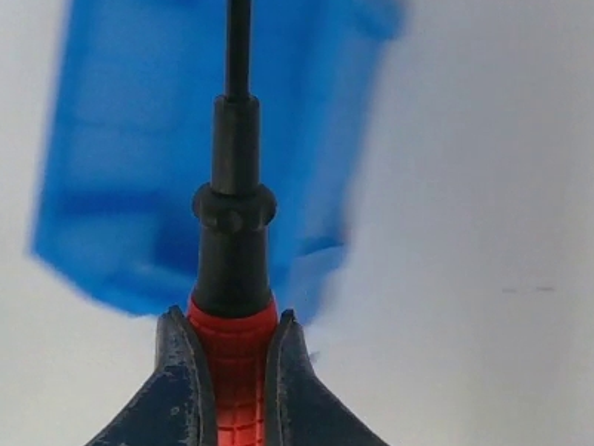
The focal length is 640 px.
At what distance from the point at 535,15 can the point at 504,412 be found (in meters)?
0.22

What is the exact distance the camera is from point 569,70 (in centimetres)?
35.3

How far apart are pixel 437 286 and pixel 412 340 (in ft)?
0.12

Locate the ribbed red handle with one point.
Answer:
(236, 393)

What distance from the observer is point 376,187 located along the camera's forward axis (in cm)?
39.1

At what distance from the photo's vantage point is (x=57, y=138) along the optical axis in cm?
34.3

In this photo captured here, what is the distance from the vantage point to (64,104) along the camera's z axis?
0.34m

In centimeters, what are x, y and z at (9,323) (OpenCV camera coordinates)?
(-23.4, 8.2, 49.9)

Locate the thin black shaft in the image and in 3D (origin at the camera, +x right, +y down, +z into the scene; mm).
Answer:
(240,3), at (-9, -36, 107)

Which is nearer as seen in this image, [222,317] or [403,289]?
[222,317]

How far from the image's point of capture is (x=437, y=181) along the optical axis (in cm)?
37.9

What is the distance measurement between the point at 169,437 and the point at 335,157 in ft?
0.97

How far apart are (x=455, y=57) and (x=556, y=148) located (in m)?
0.07

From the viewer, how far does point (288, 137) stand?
1.321 feet

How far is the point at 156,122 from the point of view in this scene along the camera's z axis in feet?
1.37

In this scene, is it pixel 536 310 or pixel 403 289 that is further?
pixel 403 289

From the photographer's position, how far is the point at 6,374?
0.50m

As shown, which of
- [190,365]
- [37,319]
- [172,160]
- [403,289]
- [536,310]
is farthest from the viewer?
[37,319]

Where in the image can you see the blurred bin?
(129, 120)

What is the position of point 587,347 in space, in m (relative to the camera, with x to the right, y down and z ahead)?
(0.157, 0.068, 0.355)
